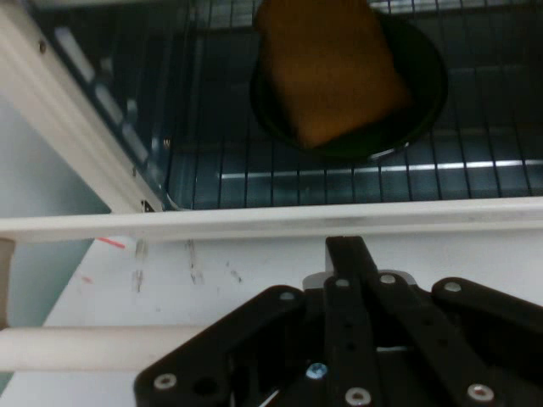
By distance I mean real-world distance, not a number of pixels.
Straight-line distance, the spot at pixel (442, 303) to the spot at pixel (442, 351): 4 cm.
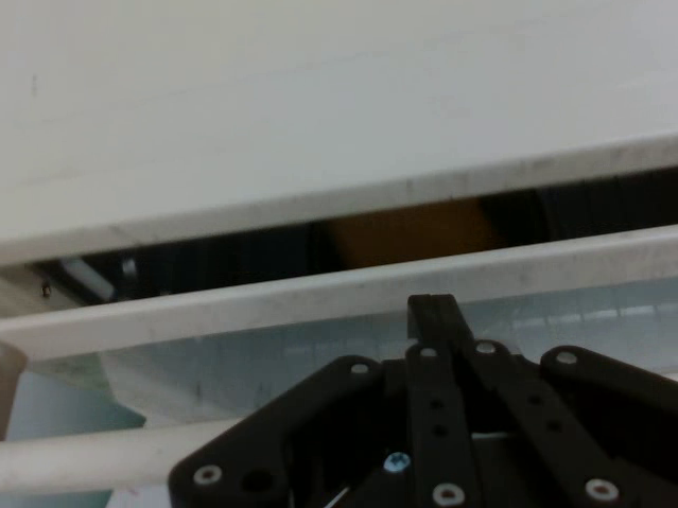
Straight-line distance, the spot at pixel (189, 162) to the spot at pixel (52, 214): 5 cm.
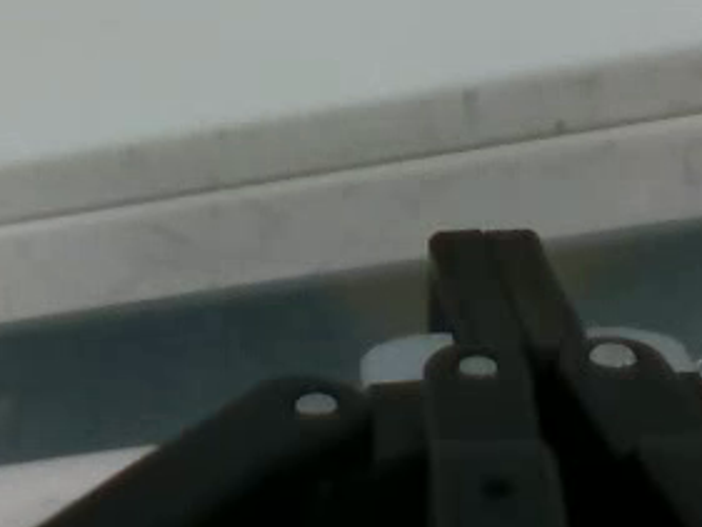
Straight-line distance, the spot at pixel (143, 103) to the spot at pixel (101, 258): 3 cm.
